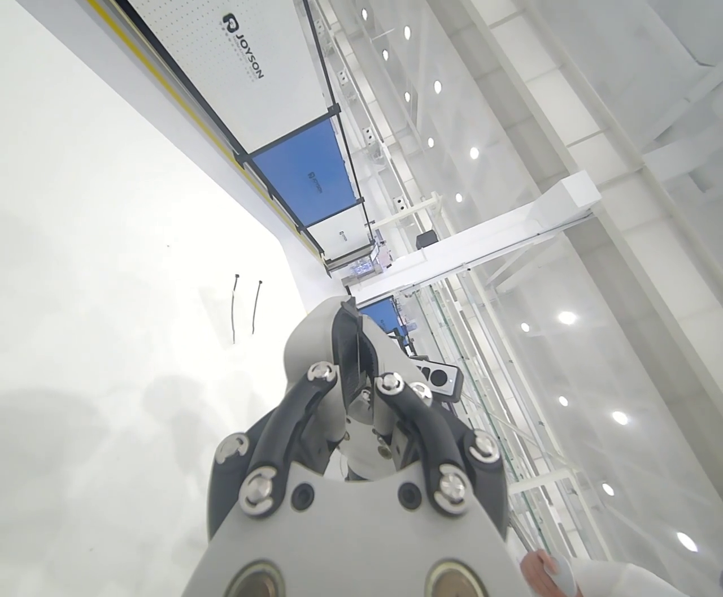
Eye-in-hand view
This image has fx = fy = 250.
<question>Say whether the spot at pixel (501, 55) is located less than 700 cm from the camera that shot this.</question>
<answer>yep</answer>
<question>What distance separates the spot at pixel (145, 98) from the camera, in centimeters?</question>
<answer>113.6 cm</answer>
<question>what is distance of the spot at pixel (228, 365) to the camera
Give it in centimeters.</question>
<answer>33.5 cm</answer>
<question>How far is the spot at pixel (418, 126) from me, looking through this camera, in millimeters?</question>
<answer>4799 mm</answer>
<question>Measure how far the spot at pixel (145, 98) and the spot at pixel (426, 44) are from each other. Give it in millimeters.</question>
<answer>4733 mm</answer>
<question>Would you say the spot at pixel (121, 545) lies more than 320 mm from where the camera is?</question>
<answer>nope</answer>
